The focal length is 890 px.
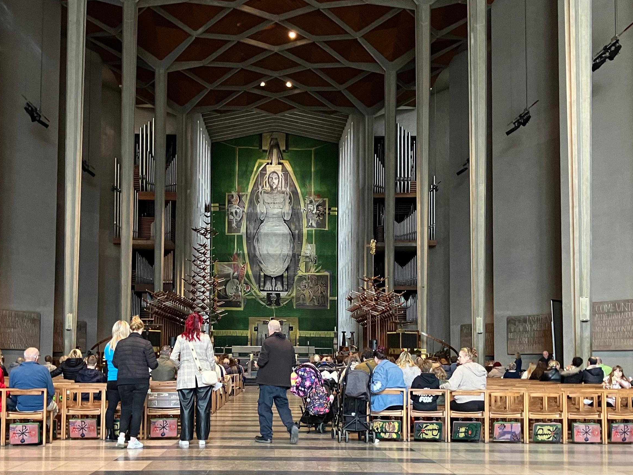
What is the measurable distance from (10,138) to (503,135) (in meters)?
11.6

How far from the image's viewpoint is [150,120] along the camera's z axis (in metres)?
33.5

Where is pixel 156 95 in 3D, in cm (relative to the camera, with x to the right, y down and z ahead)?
(-513, -455, 2830)

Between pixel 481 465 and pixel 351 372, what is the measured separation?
221 cm

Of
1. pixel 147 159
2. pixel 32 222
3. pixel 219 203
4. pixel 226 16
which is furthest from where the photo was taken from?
pixel 219 203

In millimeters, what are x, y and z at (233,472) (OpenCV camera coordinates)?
(-563, 1586, 6029)

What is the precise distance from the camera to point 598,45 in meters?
16.6

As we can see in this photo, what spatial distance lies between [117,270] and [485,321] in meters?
14.1

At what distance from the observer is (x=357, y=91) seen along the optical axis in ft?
107

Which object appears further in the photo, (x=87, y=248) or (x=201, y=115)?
(x=201, y=115)

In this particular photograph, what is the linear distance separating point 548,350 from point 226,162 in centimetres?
2182

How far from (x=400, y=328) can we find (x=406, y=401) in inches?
706

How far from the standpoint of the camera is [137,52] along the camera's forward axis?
27.6 metres

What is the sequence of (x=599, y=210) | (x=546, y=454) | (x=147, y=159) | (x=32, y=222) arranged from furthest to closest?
(x=147, y=159) → (x=32, y=222) → (x=599, y=210) → (x=546, y=454)

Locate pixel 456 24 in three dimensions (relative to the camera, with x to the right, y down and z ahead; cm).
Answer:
(388, -590, 2475)

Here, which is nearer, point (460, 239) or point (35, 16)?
point (35, 16)

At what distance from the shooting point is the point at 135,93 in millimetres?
28011

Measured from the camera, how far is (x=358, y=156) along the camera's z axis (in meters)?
33.5

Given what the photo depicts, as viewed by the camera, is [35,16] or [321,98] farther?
[321,98]

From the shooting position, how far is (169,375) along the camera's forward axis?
34.4ft

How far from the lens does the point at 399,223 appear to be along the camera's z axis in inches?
1283

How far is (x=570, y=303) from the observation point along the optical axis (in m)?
14.1

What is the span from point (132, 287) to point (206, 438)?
2049 centimetres
